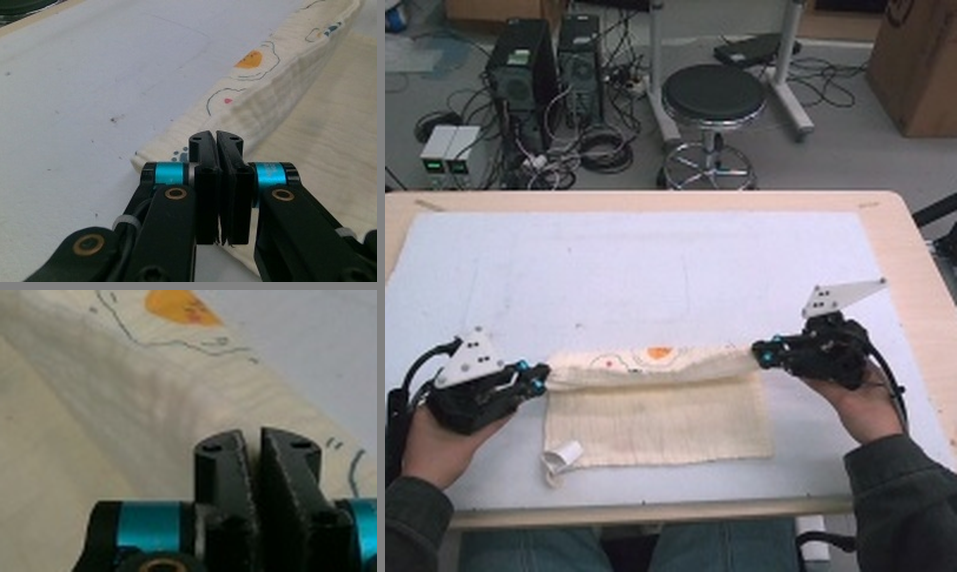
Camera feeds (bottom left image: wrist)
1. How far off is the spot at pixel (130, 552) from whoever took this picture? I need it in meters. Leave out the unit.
0.08
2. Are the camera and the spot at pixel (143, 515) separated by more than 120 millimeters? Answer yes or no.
No.
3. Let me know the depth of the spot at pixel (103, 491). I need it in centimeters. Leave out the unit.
21
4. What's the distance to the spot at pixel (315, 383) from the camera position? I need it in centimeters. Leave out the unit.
22
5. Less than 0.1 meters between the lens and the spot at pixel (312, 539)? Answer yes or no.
Yes.
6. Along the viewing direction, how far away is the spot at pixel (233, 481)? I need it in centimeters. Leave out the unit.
9
